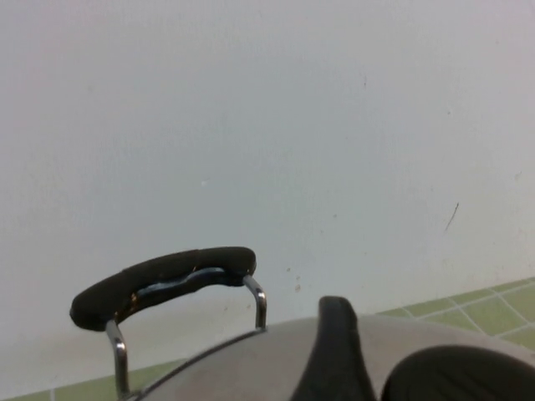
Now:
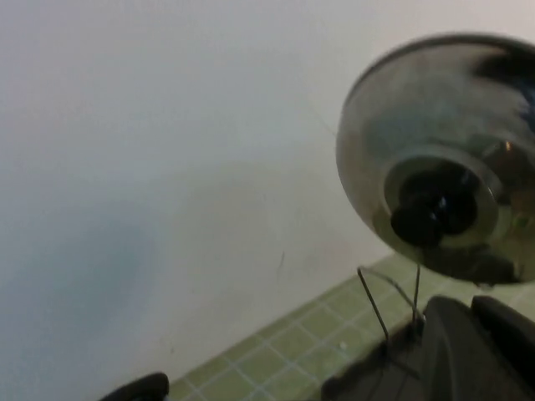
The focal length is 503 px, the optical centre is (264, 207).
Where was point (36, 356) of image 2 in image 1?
[147, 218]
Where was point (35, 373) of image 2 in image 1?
[143, 240]
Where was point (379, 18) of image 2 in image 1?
out of view
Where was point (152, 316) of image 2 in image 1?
[282, 220]
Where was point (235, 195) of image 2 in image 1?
[410, 90]
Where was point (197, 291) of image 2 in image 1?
[340, 208]
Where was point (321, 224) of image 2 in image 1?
[514, 174]
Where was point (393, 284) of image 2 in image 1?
out of view
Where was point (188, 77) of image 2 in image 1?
out of view
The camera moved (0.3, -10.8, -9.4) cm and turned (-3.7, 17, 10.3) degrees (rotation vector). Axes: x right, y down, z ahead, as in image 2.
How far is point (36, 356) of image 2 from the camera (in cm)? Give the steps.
In image 1: (147, 218)
Lens distortion: small
Corrected for the turn = (147, 218) rotated by (3.7, -17, -10.3) degrees = (-25, 223)
Shift in y = 223 - 356 = -133 px
Pixels from centre = 223 - 207 = 16 px
Depth = (focal length · move down - pixels from centre · move ahead) / shift = (503 · (-10.8) - 16 · (-9.4)) / (-133) = (-5432.4 - (-150.4)) / (-133) = -5282 / (-133) = 39.7 cm
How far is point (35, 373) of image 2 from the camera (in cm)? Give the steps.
In image 1: (143, 240)
Lens distortion: small
Corrected for the turn = (143, 240) rotated by (3.7, -17, -10.3) degrees = (-25, 248)
Shift in y = 248 - 373 = -125 px
Pixels from centre = 248 - 207 = 41 px
Depth = (focal length · move down - pixels from centre · move ahead) / shift = (503 · (-10.8) - 41 · (-9.4)) / (-125) = (-5432.4 - (-385.4)) / (-125) = -5047 / (-125) = 40.4 cm
